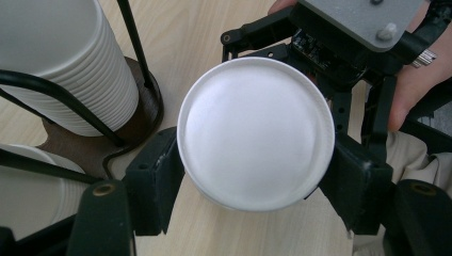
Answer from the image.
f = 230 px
How broad is the white paper cup at pixel 256,127? Report lengths in inches. Answer in a sentence. -> The width across the white paper cup at pixel 256,127 works out to 2.1 in.
What's the depth of the white paper cup at pixel 256,127 in this frame? Report lengths in inches. Answer in a sentence. -> Relative to the camera, the white paper cup at pixel 256,127 sits at a depth of 3.2 in.
